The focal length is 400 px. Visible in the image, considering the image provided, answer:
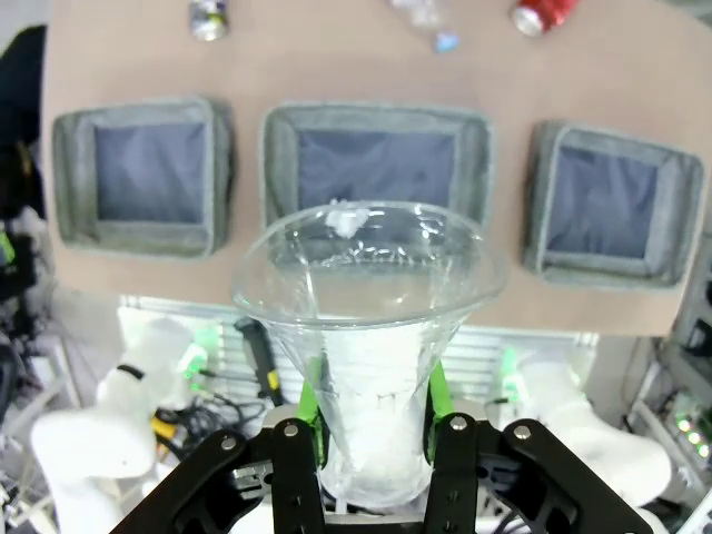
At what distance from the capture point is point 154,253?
0.547m

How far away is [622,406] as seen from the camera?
1.718 metres

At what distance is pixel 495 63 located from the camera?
0.491 m

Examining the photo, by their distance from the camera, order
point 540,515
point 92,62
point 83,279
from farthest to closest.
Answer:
point 83,279, point 92,62, point 540,515

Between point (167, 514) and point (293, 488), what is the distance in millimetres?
31

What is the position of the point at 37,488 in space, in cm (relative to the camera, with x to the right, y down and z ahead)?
(-188.0, 124.9, 164.8)

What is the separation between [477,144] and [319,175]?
0.724 ft

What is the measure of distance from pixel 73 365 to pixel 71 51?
1865 millimetres

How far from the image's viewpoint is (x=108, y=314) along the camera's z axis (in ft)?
5.482

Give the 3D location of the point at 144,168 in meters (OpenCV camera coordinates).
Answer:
(-0.324, -0.172, 0.561)

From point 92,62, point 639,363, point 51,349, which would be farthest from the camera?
point 51,349

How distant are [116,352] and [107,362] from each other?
0.107 metres

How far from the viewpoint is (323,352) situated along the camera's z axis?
10.0 centimetres

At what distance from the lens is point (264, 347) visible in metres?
0.807

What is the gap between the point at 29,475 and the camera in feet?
5.369

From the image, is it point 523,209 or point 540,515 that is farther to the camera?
point 523,209

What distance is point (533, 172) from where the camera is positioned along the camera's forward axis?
524mm

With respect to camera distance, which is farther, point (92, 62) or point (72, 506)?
point (92, 62)

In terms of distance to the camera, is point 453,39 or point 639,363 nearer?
point 453,39

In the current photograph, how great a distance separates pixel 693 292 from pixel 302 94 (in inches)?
73.26

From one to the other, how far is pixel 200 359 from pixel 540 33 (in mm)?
859

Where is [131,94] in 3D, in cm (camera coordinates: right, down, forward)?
(-34.5, -29.0, 52.5)

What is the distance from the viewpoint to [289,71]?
0.512 m
